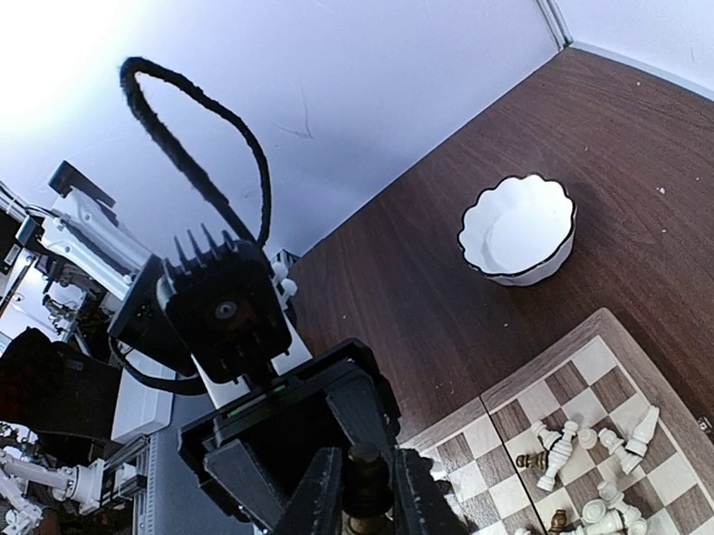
Q1. The board at 596,379: left or right of the hand?
A1. right

Q2. In this image, is the white bowl at 519,225 less than 200 millimetres from the tips of the fingers?
A2. no

Q3. Quick check: fingertips to the board at 596,379, along the approach axis, how far? Roughly is fine. Say it as you would aloud.
A3. one hundred forty-two millimetres

